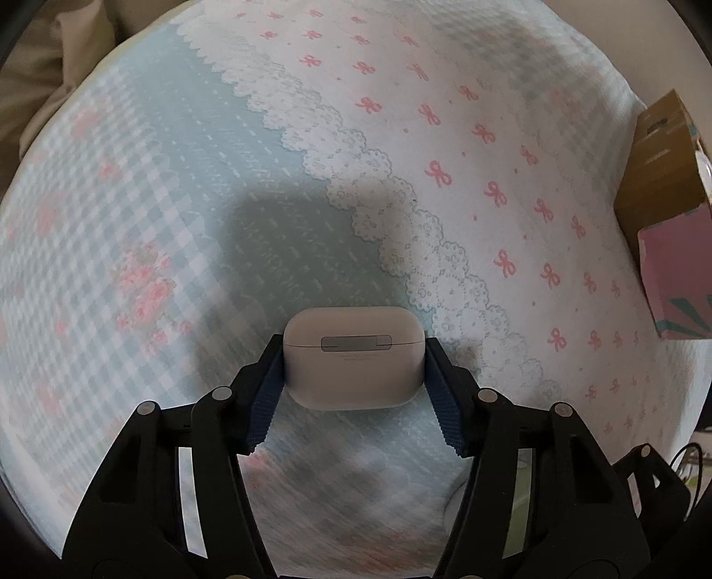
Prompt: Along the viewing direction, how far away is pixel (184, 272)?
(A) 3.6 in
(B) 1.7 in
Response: (A) 3.6 in

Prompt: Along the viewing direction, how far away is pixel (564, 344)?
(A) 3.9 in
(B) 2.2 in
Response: (A) 3.9 in

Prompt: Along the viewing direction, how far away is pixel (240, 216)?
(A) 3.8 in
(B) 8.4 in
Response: (A) 3.8 in

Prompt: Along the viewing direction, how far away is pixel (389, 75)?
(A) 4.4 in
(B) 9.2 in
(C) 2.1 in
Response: (A) 4.4 in

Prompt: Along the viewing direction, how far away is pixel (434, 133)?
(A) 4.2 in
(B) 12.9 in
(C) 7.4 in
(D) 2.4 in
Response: (A) 4.2 in

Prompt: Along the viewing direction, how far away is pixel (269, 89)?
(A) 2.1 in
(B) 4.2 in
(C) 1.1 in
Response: (B) 4.2 in

